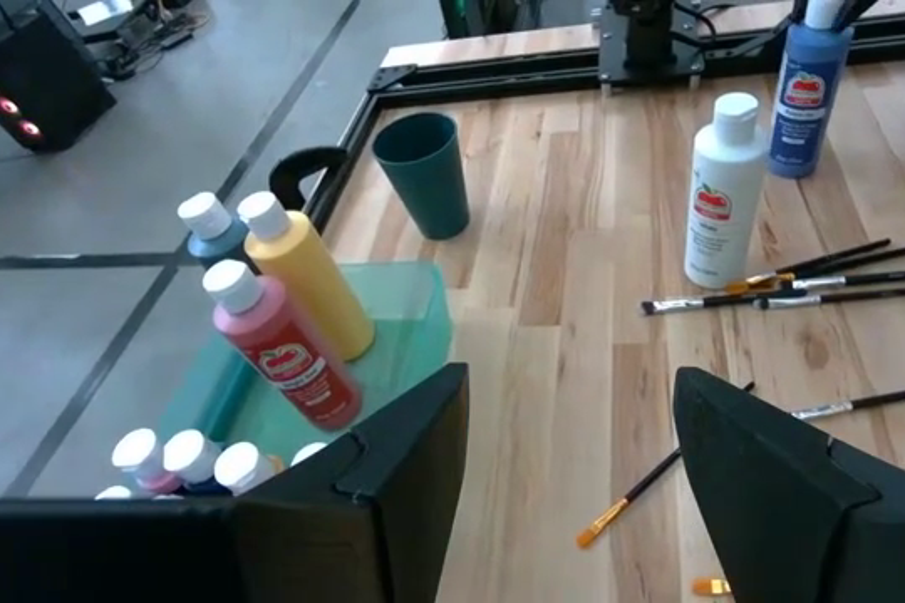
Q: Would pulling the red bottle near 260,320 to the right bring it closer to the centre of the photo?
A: Yes
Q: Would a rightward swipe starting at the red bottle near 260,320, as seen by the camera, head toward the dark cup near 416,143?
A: Yes
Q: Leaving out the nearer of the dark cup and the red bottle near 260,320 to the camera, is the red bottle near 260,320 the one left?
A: No
